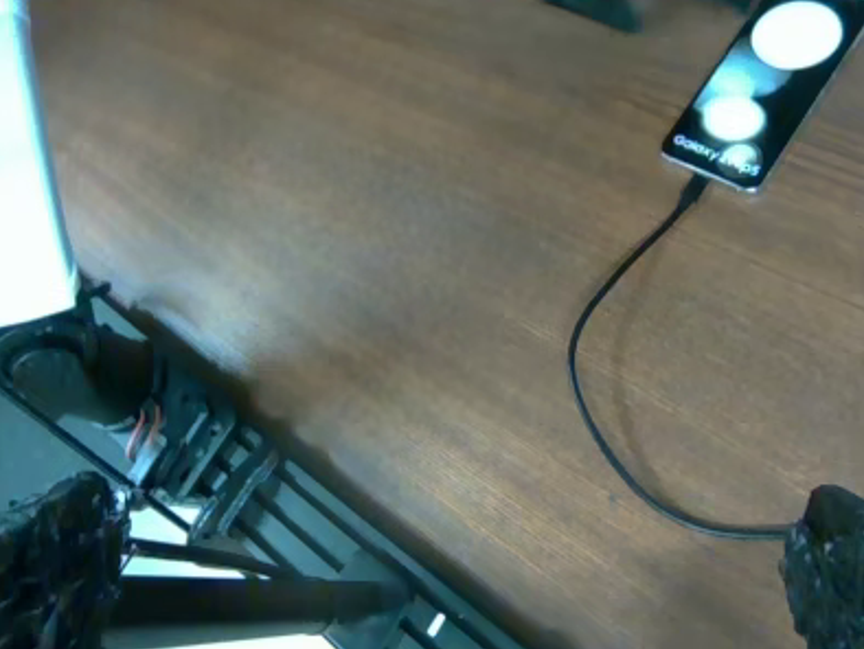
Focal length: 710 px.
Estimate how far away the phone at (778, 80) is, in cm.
48.8
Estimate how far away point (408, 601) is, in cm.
39.8
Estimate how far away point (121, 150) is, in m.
0.686
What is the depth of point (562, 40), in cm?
55.3
